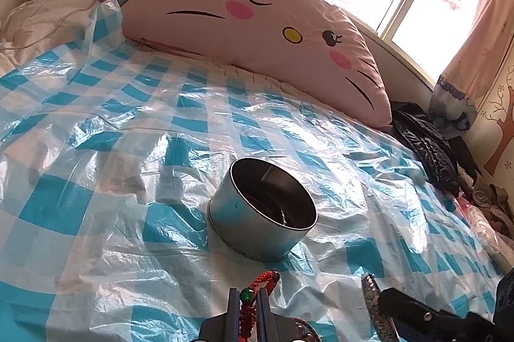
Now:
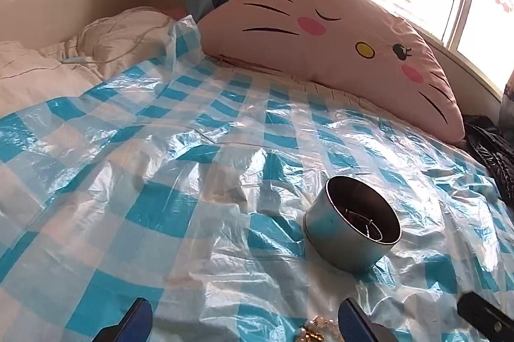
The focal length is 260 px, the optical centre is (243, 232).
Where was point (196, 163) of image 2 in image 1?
[95, 151]
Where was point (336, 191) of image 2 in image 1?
[241, 174]
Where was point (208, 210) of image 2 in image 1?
[104, 202]
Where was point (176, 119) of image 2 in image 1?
[81, 105]
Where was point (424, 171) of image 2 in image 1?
[346, 154]
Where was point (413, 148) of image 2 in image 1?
[335, 132]
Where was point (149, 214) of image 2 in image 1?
[42, 211]
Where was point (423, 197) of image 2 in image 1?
[344, 180]
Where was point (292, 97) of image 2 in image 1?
[210, 80]
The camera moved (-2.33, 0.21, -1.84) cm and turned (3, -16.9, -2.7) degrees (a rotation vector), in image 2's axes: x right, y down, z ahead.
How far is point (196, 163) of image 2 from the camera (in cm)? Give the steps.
In image 1: (95, 151)
Lens distortion: too large to triangulate
Estimated depth ≈ 29.0 cm
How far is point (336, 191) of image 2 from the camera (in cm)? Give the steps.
In image 1: (241, 174)
Lens distortion: too large to triangulate
Estimated depth ≈ 27.4 cm
